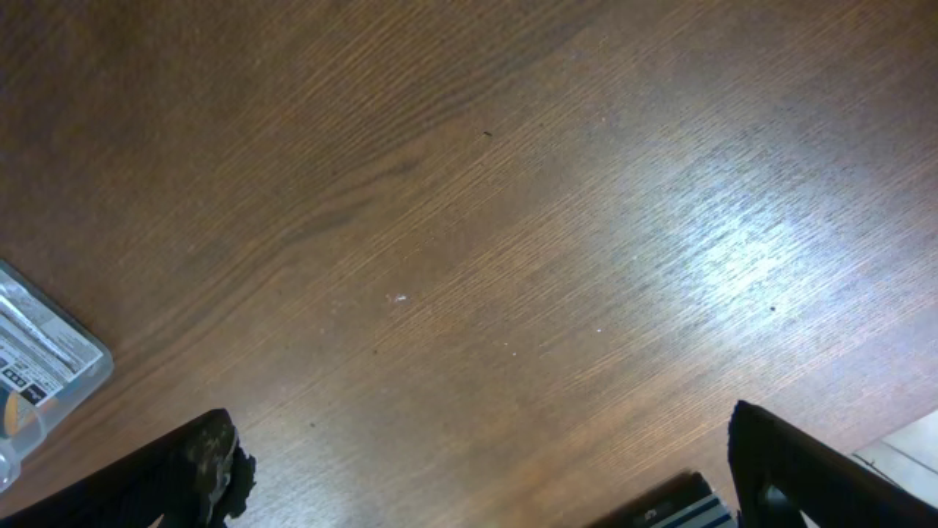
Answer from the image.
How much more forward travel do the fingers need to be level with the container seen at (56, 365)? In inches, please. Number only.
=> 6.1
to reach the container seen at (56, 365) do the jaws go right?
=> nope
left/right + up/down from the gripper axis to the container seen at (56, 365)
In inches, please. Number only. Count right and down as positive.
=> (-9.5, 3.9)
